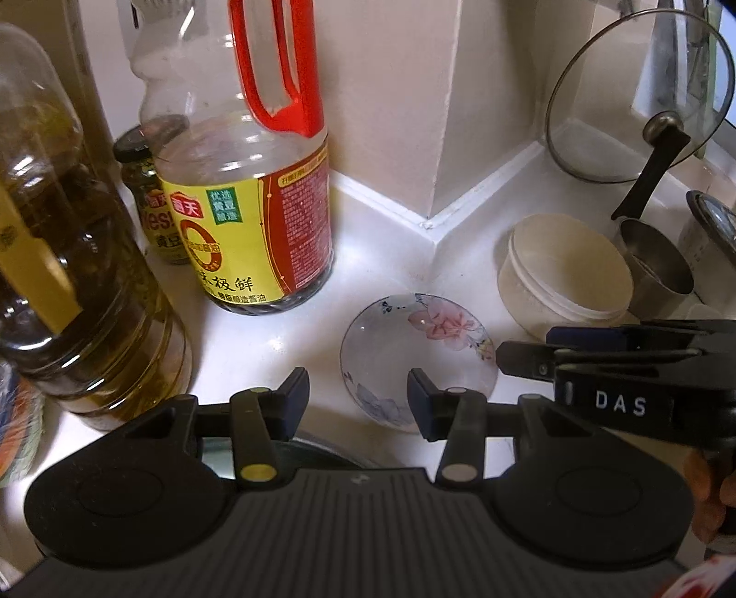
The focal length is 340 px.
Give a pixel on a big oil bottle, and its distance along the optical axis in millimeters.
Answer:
[69, 275], 104 millimeters

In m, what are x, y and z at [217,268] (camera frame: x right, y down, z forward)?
(-0.089, -0.015, 0.204)

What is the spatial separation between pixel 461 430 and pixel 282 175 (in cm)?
14.7

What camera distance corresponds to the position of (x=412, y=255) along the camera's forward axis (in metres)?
0.252

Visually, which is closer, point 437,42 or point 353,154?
point 437,42

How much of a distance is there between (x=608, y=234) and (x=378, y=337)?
1.079ft

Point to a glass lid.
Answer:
(634, 92)

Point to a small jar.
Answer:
[147,197]

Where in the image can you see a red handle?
(308,84)

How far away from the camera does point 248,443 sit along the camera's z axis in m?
0.070

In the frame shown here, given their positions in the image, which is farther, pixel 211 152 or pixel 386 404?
pixel 386 404

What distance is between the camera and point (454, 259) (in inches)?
10.81

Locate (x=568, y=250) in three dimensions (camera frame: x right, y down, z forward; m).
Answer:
(0.202, -0.041, 0.281)

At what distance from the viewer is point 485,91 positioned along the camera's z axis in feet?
0.619

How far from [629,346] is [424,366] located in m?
0.137

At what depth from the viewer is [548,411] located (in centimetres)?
8.1

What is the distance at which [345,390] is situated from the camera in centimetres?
21.7

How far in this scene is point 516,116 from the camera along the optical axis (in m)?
0.256

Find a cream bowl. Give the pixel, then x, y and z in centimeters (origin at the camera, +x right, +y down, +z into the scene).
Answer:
[571, 272], at (20.9, -2.0, 28.7)

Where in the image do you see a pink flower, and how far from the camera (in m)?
(446, 322), 0.238 m

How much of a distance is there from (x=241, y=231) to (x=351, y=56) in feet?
0.455

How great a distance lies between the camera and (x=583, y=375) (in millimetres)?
97

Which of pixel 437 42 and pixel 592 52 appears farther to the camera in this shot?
pixel 592 52
